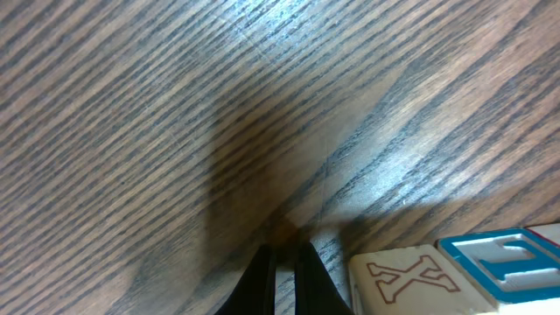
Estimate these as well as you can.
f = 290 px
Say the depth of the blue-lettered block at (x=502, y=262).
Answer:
0.082 m
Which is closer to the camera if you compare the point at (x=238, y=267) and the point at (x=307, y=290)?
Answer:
the point at (x=307, y=290)
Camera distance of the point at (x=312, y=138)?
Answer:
0.086 m
